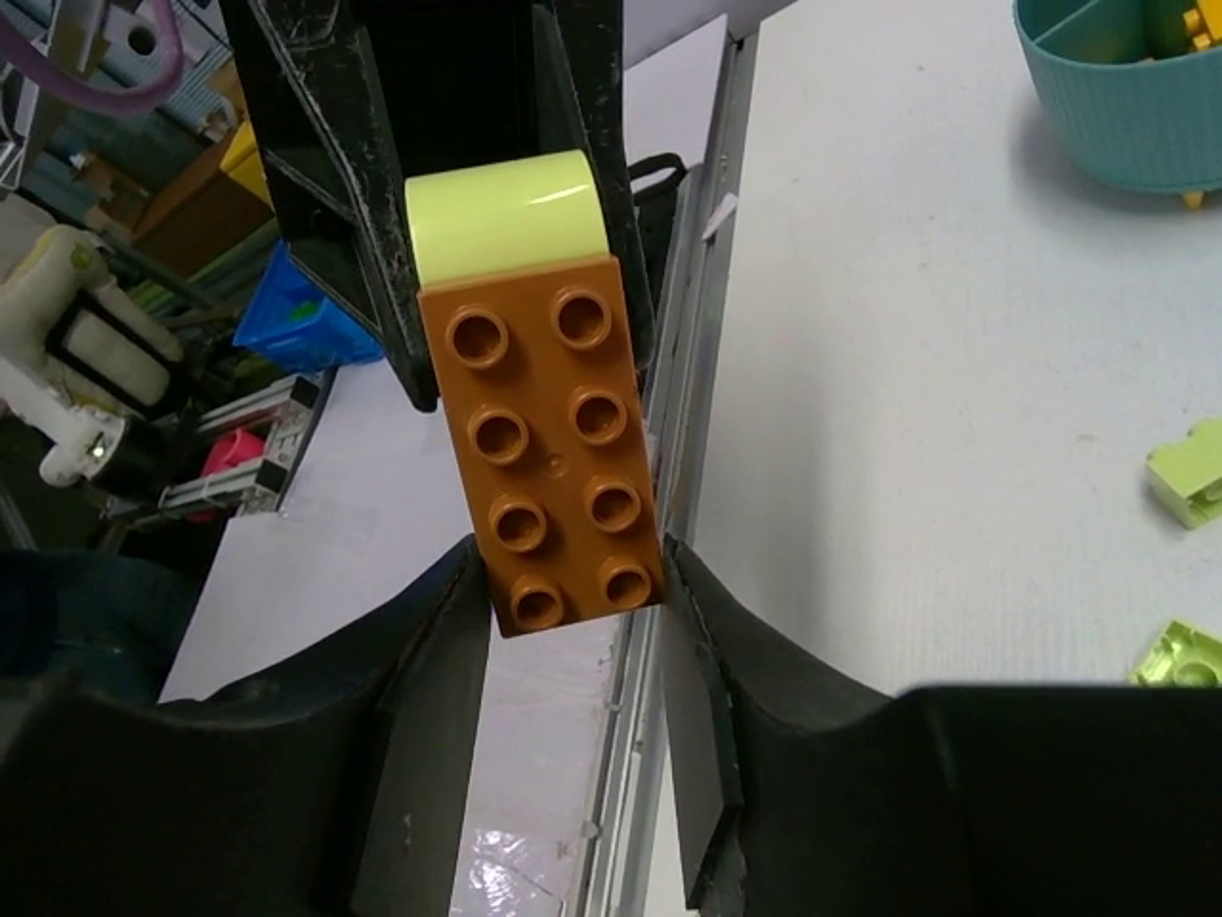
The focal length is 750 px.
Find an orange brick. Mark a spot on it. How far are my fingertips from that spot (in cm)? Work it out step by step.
Where the fingertips would meet: pixel (579, 553), depth ~ 14.9 cm
Orange brick: pixel (531, 352), depth ~ 12.2 cm
Ahead = object depth - fingertip depth = 12.2 - 14.9 = -2.7 cm
Right of the fingertips ~ -0.7 cm
Down from the fingertips ~ -3.6 cm
Straight-line distance = sqrt(ahead**2 + right**2 + down**2) = sqrt((-2.7)**2 + (-0.7)**2 + (-3.6)**2) = 4.6 cm
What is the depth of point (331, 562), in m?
0.693
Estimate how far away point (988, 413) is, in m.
0.364
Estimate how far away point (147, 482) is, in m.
1.003
